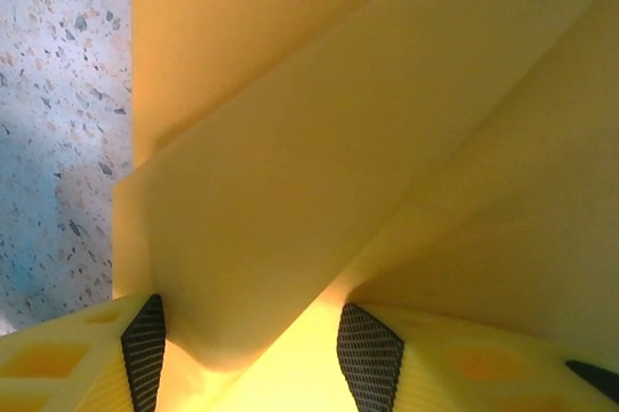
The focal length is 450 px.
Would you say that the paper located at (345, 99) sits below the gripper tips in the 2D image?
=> No.
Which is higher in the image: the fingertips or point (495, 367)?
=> The fingertips.
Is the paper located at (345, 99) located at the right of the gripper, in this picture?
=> Yes.
